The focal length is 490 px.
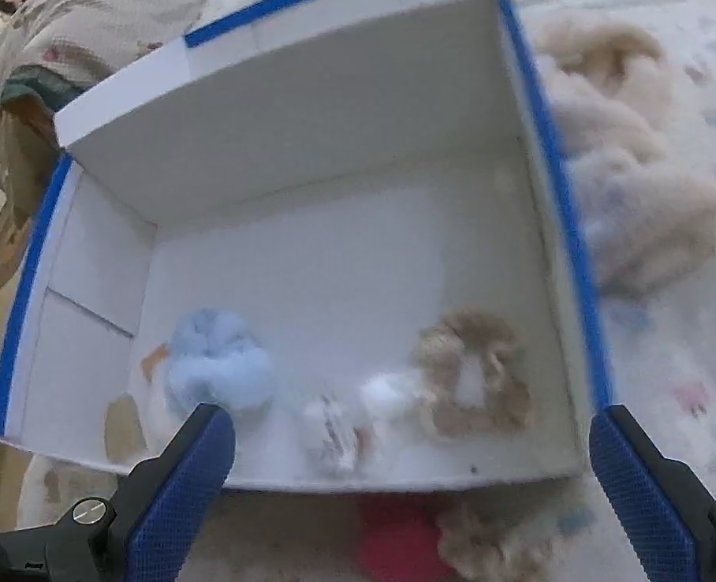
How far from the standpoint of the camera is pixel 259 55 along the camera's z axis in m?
0.253

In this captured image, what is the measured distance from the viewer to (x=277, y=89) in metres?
0.276

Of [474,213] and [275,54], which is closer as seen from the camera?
[275,54]

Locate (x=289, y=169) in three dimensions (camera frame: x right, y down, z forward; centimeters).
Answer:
(-5.1, -8.8, 34.4)

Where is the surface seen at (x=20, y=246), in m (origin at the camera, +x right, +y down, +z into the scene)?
(-1.597, -0.194, 1.874)

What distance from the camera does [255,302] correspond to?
33.2 cm

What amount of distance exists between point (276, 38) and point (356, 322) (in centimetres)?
33.5

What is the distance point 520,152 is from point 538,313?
115 mm

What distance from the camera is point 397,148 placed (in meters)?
0.319

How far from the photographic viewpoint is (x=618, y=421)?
0.091 metres

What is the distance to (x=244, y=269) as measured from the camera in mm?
349

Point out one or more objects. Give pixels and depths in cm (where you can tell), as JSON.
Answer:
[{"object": "beige scrunchie", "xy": [498, 561], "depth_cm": 18.2}, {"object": "cream fluffy garment", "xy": [632, 175], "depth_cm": 23.0}, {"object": "clear packet", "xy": [333, 431]}, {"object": "white cardboard box", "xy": [293, 128], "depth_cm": 30.6}]

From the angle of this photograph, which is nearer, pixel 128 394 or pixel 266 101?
pixel 266 101

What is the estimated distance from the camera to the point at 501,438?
0.766 feet

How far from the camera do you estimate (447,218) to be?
11.84 inches

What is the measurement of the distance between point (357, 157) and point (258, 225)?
9.3 centimetres

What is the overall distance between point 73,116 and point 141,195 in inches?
3.63

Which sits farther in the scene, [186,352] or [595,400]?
[186,352]
